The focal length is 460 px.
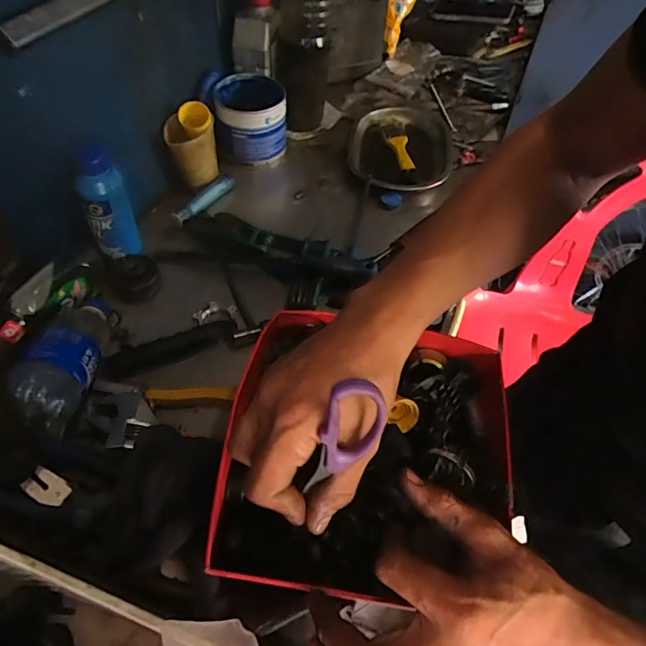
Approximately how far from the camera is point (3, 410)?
0.39 meters

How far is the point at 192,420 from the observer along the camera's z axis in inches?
18.38

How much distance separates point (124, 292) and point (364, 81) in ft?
1.99

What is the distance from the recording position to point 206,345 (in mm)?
507

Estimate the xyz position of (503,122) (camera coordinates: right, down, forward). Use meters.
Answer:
(0.312, -0.346, 0.791)

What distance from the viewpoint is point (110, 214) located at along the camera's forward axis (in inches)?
19.30

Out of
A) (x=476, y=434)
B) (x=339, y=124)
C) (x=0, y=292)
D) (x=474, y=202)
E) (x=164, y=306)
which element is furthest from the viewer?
(x=339, y=124)

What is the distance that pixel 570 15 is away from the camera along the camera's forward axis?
3.487 ft

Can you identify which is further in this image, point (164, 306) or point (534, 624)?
point (164, 306)

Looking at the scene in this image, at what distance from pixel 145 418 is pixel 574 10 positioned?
1.27 meters

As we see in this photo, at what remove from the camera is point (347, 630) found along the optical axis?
25.8 cm

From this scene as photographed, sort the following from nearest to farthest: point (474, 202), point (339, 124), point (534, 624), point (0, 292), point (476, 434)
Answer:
point (534, 624) → point (474, 202) → point (476, 434) → point (0, 292) → point (339, 124)

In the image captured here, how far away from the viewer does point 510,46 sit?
0.96 m

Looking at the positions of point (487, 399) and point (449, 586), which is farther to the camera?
point (487, 399)

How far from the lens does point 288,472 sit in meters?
0.26

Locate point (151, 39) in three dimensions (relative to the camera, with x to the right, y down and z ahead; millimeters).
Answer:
(-202, -334, 540)

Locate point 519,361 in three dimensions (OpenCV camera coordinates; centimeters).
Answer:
(47.5, 9.2, 110.4)

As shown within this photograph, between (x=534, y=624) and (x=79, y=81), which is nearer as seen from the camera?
(x=534, y=624)

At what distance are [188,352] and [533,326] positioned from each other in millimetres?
880

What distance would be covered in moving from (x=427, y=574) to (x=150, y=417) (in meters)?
0.29

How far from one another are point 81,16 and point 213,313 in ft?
1.01

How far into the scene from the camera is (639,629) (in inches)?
10.14

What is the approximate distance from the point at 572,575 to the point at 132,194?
0.66 metres
